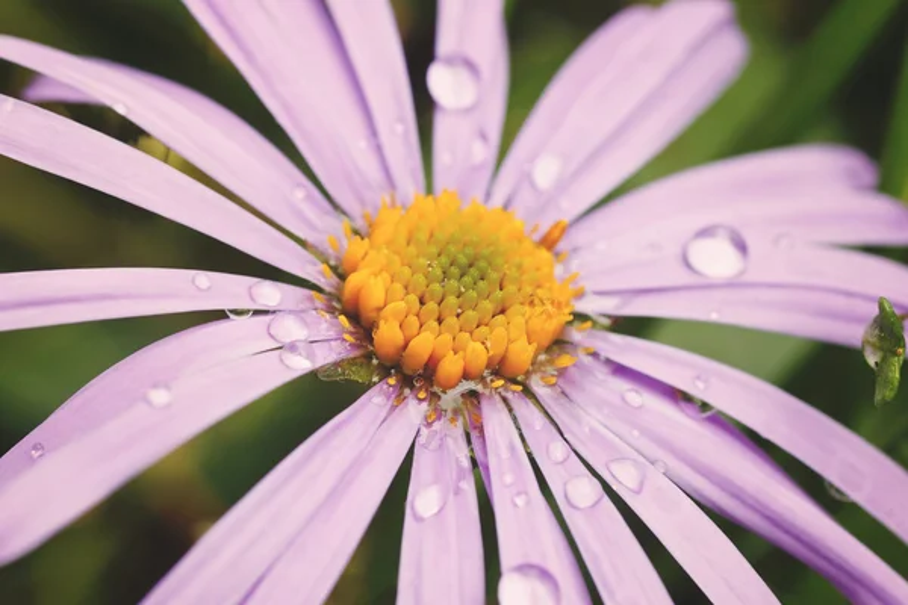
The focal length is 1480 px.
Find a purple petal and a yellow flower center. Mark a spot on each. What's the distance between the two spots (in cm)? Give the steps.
Purple petal: pixel (730, 188), depth ≈ 7.8 cm
Yellow flower center: pixel (456, 289), depth ≈ 7.0 cm
Gap in the image plane ≈ 1.5 cm
Depth gap = 7.8 − 7.0 = 0.8 cm
Straight-line distance = √(gap in the image plane² + depth gap²) = √(1.5² + 0.8²) = 1.7 cm
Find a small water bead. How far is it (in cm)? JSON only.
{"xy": [718, 253], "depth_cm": 7.5}
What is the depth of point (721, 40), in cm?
8.2
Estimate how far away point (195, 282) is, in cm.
6.2
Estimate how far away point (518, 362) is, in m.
0.069
